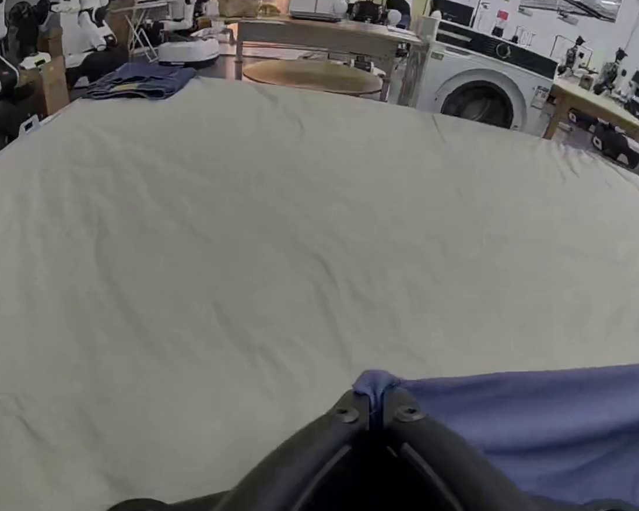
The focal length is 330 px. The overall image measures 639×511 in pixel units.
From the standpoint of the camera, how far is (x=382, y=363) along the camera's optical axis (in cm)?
27.6

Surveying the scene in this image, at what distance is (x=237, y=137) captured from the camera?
56.8 centimetres

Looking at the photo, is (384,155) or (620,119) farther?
(620,119)

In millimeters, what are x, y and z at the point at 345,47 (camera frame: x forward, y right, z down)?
(1265, 87, -908)

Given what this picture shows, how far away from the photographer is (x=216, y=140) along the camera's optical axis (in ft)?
1.805

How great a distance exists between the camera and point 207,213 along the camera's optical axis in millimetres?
398

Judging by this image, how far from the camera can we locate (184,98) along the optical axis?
2.356 feet

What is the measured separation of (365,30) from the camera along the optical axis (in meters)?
1.200

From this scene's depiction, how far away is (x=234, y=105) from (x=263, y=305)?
1.893 feet

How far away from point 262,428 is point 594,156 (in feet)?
4.177

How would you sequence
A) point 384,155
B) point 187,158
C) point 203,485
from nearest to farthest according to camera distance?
point 203,485 → point 187,158 → point 384,155

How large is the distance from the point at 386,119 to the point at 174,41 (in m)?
3.500

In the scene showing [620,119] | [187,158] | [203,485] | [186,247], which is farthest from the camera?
[620,119]

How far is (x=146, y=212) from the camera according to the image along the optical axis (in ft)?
1.271

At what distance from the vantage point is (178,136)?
0.553 meters

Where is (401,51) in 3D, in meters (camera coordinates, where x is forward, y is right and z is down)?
(1.378, 0.372, -0.995)

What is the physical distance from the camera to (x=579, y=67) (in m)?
4.215

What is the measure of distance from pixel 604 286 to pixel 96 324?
0.646 metres

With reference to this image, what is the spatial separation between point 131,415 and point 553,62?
1685 millimetres

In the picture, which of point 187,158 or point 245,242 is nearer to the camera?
point 245,242

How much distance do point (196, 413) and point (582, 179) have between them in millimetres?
949

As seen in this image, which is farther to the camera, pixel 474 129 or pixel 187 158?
pixel 474 129

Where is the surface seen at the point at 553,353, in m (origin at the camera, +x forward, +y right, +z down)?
(0.287, 0.248, 0.110)
